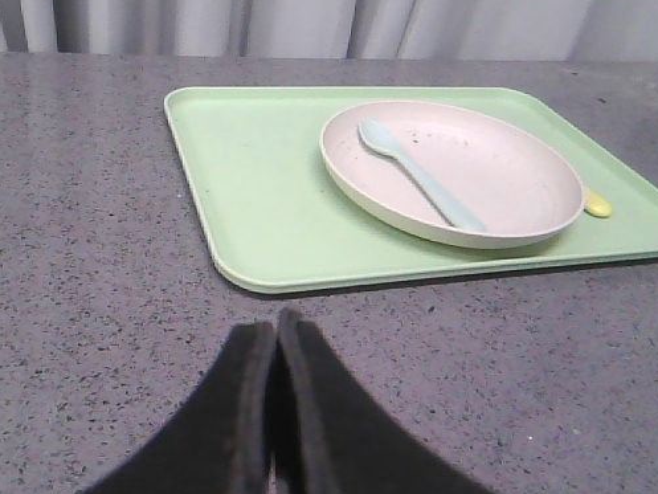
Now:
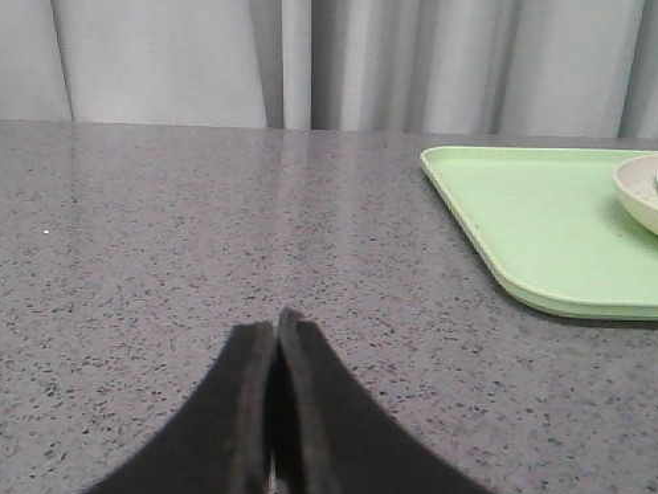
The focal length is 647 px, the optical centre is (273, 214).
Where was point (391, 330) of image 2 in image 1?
[119, 326]
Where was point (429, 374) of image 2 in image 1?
[147, 373]
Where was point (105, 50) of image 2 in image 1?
out of view
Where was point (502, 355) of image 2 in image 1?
[209, 342]
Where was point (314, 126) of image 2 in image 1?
[60, 45]
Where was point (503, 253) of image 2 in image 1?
[226, 222]
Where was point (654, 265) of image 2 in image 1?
[342, 224]
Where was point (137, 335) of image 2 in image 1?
out of view
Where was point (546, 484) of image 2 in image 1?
hidden
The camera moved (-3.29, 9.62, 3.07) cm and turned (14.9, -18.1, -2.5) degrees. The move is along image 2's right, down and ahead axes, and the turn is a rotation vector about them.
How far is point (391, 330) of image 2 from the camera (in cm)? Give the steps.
Same point in image 1: (119, 326)
Lens distortion: small
Without the rotation = (119, 326) rotated by (-14.9, 18.1, 2.5) degrees = (315, 505)
Disparity in y = 505 − 330 = 175 px
Pixels from centre = 505 − 214 = 291 px
Depth = (focal length × move down − pixels from centre × move ahead) ÷ disparity = (647 × 9.62 − 291 × 3.07) ÷ 175 = (6224.14 − 893.37) ÷ 175 = 5330.77 ÷ 175 = 30.5 cm
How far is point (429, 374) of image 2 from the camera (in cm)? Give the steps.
Same point in image 1: (147, 373)
Lens distortion: small
Without the rotation = (147, 373) rotated by (-14.9, 18.1, 2.5) degrees = (341, 564)
Disparity in y = 564 − 374 = 190 px
Pixels from centre = 564 − 214 = 350 px
Depth = (focal length × move down − pixels from centre × move ahead) ÷ disparity = (647 × 9.62 − 350 × 3.07) ÷ 190 = (6224.14 − 1074.5) ÷ 190 = 5149.64 ÷ 190 = 27.1 cm
